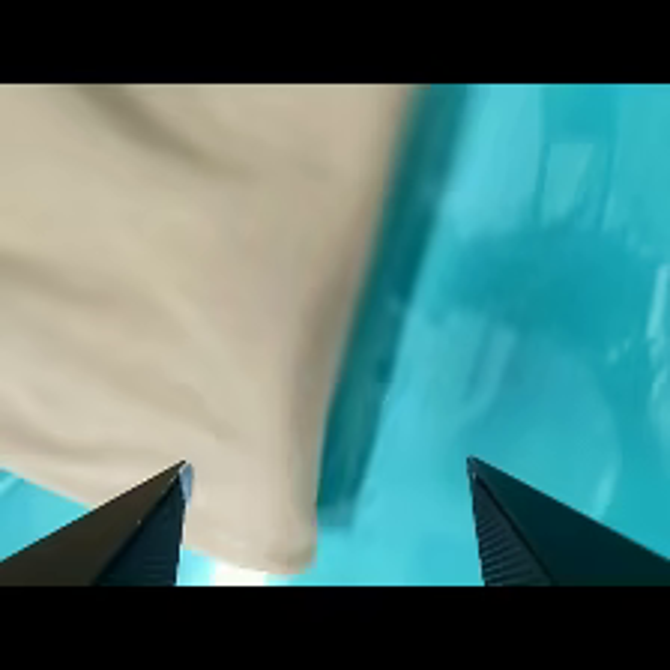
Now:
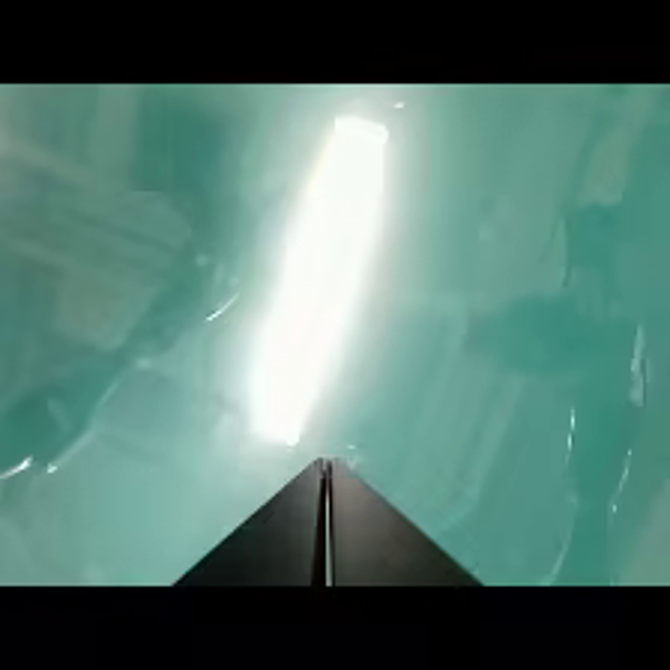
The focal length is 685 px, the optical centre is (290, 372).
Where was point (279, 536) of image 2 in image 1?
on the gripper
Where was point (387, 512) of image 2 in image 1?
on the gripper
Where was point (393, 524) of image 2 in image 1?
on the gripper
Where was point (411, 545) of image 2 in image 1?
on the gripper
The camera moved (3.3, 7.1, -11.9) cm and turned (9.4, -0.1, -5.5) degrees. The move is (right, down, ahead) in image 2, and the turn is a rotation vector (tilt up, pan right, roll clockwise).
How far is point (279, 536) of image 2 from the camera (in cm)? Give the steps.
In image 1: it moves with the camera, so can't triangulate
Depth by eye ≈ 12.2 cm
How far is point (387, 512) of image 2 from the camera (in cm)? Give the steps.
In image 1: it moves with the camera, so can't triangulate
Depth by eye ≈ 13.2 cm
